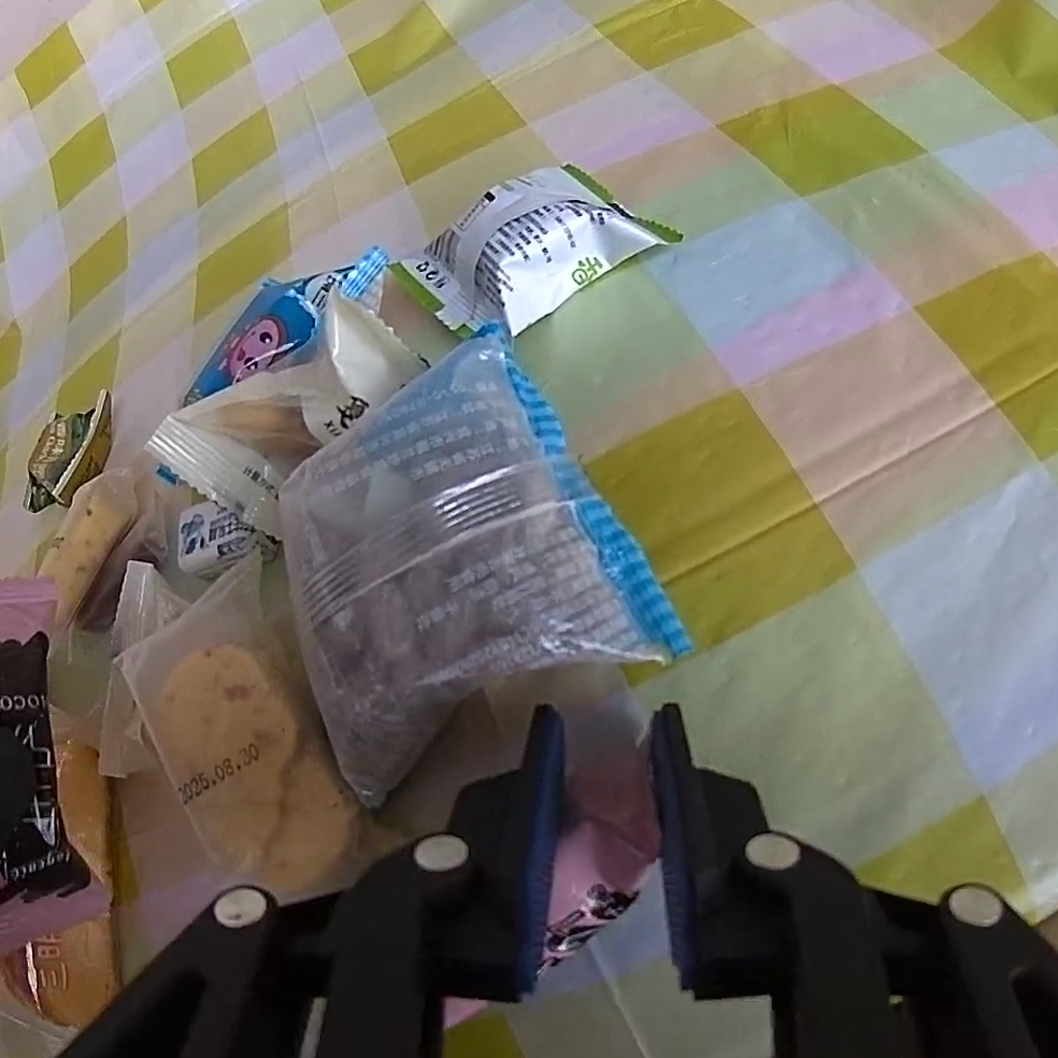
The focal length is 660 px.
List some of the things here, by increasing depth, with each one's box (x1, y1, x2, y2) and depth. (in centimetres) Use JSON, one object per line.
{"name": "clear blue-edged snack bag", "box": [278, 327, 690, 806], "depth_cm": 11.8}
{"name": "white snack packet", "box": [116, 557, 396, 900], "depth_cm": 12.6}
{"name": "clear blue-edged snack bag", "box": [183, 247, 389, 405], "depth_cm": 15.1}
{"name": "white snack packet", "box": [99, 561, 189, 777], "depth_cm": 15.8}
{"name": "white green snack packet", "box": [392, 165, 683, 335], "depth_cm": 16.1}
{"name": "white snack packet", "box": [177, 500, 272, 580], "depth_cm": 16.8}

